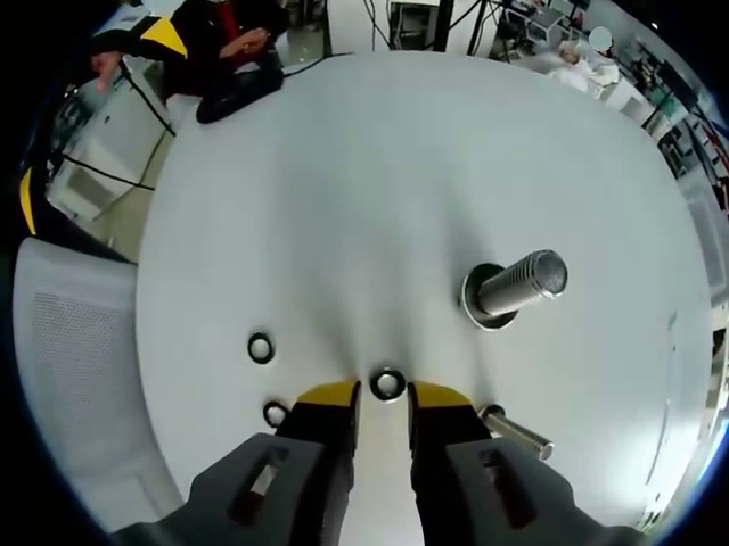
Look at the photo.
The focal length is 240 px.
The distance from the camera to the washer at column 388, row 383 is 12.0 cm.
Out of the large upright bolt at column 517, row 284 and the spot at pixel column 330, row 288, closest to the camera is the large upright bolt at column 517, row 284.
The estimated depth of the spot at pixel column 458, row 267 from the camera is 13.6 cm.
The spot at pixel column 409, row 112 has a depth from the camera of 17.2 cm.
The estimated depth of the spot at pixel column 300, row 113 from the camera is 17.5 cm.
The spot at pixel column 210, row 366 sits 12.3 cm from the camera.
